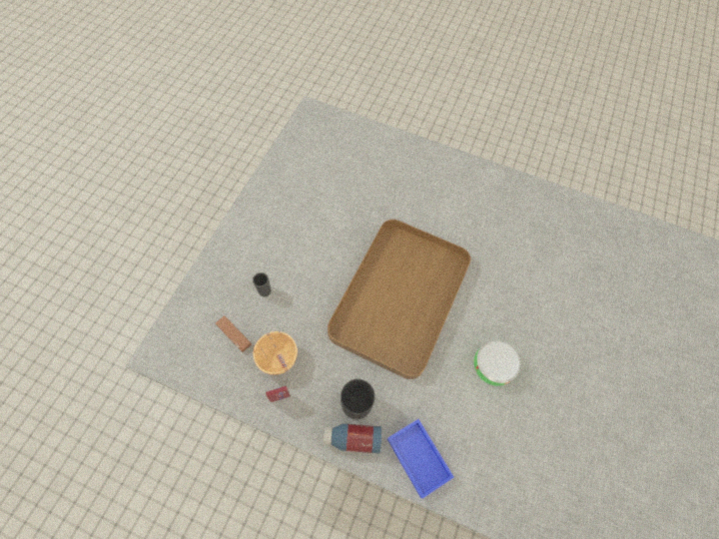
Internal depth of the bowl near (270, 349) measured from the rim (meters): 0.04
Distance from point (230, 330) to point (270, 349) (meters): 0.09
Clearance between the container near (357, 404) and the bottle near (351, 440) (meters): 0.01
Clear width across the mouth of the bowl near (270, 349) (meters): 0.08
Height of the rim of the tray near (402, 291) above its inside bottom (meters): 0.03
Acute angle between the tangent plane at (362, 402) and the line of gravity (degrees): 90
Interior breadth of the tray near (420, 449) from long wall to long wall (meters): 0.06
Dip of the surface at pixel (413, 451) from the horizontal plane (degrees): 0
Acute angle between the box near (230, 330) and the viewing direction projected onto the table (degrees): 50
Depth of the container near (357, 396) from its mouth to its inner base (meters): 0.06
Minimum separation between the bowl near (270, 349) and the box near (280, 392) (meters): 0.03
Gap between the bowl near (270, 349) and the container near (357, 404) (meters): 0.11
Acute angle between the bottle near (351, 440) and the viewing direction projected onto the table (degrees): 90
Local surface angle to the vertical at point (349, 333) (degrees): 90
